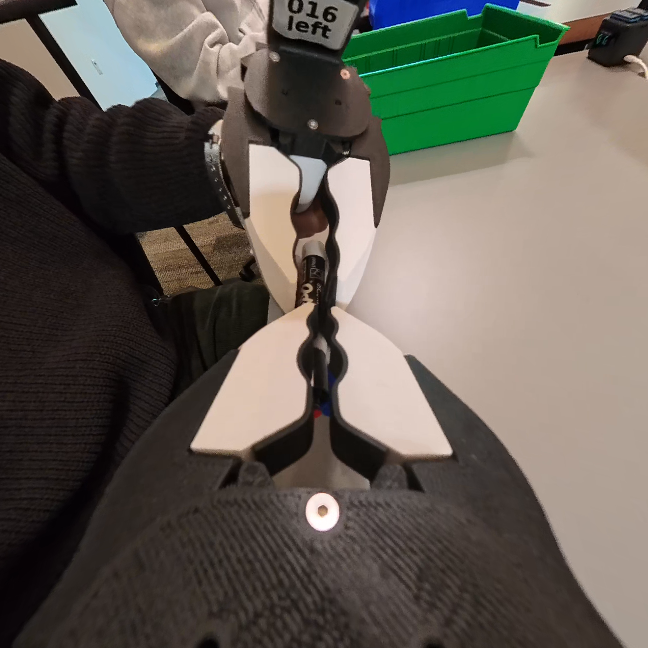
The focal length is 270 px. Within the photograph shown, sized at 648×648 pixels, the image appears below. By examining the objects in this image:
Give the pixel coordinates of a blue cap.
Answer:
(327, 410)

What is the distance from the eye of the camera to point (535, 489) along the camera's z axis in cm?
15.8

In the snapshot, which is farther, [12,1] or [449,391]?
[12,1]

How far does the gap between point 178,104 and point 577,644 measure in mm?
1076

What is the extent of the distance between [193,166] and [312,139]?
177 mm

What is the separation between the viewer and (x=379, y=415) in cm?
7.4

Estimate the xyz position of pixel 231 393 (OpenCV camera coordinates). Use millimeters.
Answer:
(-27, 20, 80)

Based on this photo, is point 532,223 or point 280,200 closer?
point 280,200

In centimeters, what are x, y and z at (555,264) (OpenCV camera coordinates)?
(21.1, -5.4, 24.9)

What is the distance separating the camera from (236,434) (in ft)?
0.224

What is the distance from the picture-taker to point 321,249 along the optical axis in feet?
0.580

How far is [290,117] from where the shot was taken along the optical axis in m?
0.145

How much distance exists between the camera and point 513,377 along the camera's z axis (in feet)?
0.645

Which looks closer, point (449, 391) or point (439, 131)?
point (449, 391)

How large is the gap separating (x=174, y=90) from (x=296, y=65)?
0.803 metres

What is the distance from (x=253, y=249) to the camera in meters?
0.140

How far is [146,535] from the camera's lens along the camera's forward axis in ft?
0.154

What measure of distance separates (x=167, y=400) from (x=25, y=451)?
0.096 m
